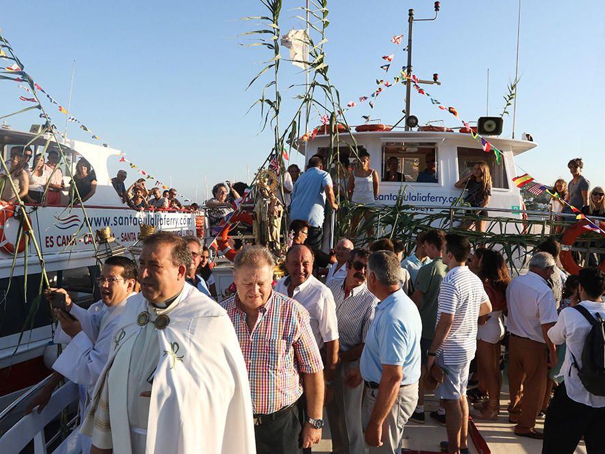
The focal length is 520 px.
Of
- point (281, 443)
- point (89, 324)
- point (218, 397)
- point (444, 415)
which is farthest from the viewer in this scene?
point (444, 415)

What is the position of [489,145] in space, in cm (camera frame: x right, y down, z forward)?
(272, -119, 762)

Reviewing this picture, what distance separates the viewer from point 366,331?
3807 millimetres

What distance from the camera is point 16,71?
108 inches

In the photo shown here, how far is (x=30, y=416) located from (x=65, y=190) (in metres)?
5.26

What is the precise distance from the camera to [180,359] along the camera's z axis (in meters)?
2.21

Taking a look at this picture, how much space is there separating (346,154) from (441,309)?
5472mm

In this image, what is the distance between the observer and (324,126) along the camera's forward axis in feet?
28.0

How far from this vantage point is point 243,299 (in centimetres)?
271

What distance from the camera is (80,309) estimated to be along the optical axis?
3.37 metres

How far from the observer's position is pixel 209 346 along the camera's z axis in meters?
2.27

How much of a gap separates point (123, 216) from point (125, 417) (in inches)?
228

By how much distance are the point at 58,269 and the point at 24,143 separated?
2.25 m

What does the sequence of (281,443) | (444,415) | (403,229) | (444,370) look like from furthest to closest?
(403,229)
(444,415)
(444,370)
(281,443)

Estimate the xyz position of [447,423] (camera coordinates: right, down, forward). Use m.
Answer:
(1.12, 1.52, 4.03)

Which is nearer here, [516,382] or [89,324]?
[89,324]

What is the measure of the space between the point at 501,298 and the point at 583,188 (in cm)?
377

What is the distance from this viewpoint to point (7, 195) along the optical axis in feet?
21.2

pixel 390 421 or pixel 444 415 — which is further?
pixel 444 415

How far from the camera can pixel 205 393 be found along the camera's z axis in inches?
87.5

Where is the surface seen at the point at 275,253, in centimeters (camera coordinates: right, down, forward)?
(-27, 27, 535)

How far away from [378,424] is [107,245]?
4004 millimetres

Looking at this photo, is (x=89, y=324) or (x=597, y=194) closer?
(x=89, y=324)
